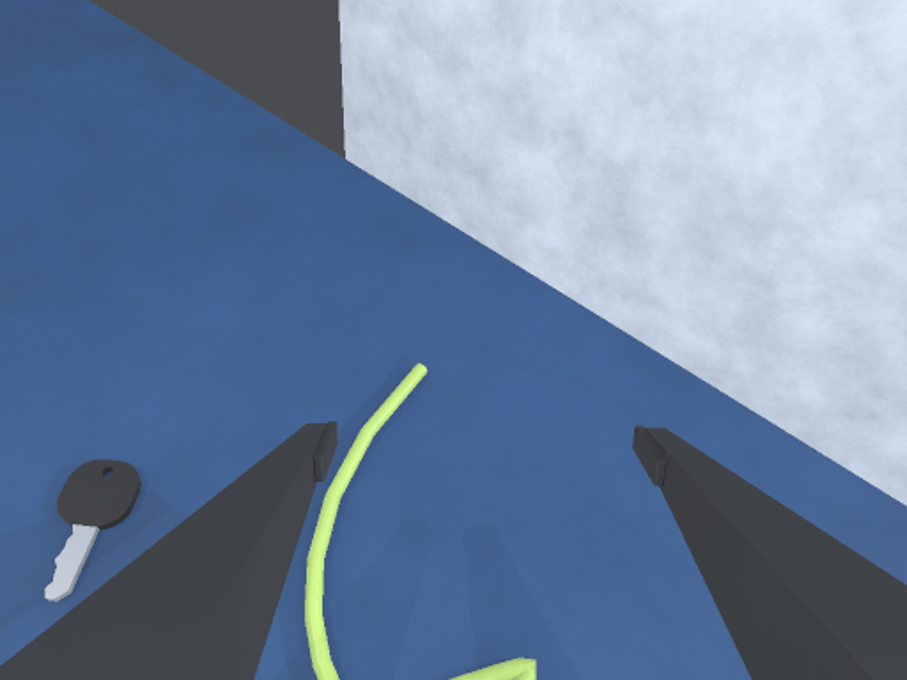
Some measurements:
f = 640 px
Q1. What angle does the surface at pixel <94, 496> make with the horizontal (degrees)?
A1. 0 degrees

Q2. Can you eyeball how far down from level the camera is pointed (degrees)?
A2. 52 degrees

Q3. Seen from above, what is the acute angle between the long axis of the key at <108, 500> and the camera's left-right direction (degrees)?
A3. 85 degrees

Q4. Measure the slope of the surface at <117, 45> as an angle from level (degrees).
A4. 0 degrees

